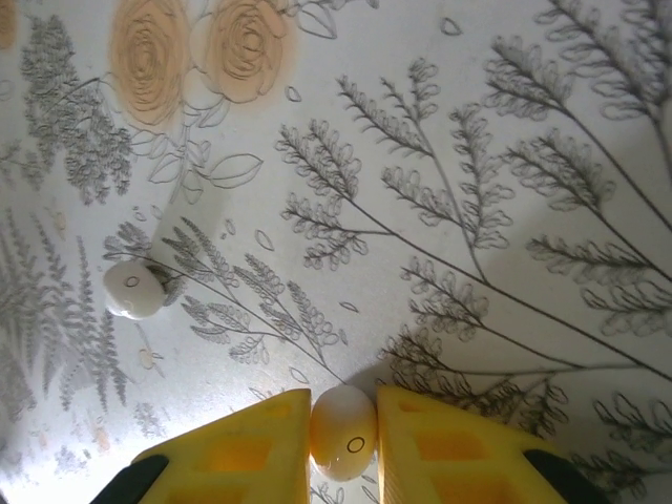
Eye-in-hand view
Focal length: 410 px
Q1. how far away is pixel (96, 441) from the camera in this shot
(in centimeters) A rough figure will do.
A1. 19 centimeters

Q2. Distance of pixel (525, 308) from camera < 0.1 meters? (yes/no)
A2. Yes

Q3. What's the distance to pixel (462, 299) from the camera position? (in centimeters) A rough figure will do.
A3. 8 centimeters

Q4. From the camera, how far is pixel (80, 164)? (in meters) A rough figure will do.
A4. 0.16 meters

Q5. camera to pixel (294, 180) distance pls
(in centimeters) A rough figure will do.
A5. 10 centimeters

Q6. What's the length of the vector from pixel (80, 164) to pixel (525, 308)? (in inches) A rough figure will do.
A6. 6 inches

